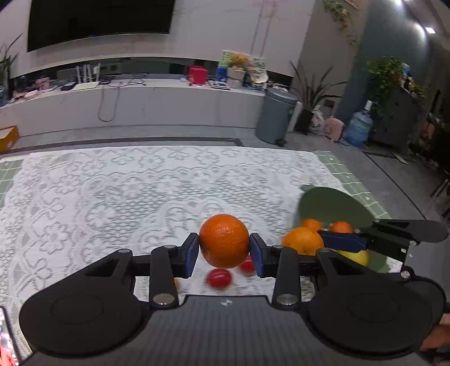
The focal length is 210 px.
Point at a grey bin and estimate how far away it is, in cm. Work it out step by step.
Location: (277, 118)
Edge pixels: (259, 112), (290, 121)
Apparent size = sqrt((290 - 259)**2 + (121 - 112)**2) = 32 px
Physical size ~ 24.5 cm
Distance from the camera = focal length * physical size / apparent size = 210 * 24.5 / 32 = 160.8 cm
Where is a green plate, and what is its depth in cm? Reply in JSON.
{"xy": [332, 207], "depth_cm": 39.0}
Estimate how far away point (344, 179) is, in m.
0.595
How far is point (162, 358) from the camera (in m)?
0.036
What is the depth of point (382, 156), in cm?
220.7
